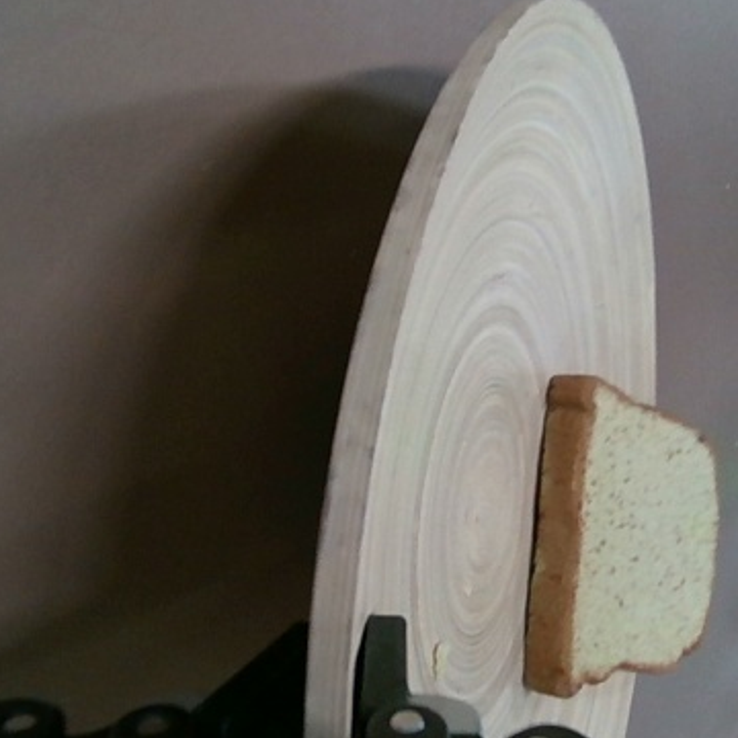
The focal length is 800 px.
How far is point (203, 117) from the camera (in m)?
0.187
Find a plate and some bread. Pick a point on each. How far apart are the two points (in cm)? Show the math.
Plate: at (484, 310), depth ≈ 20.6 cm
Bread: at (636, 550), depth ≈ 26.5 cm
Offset across the image ≈ 9.6 cm
Depth offset = 26.5 - 20.6 = 5.9 cm
Distance = sqrt(offset across the image^2 + depth offset^2) = sqrt(9.6^2 + 5.9^2) = 11.3 cm
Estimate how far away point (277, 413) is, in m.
0.216
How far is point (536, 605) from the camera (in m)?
0.246
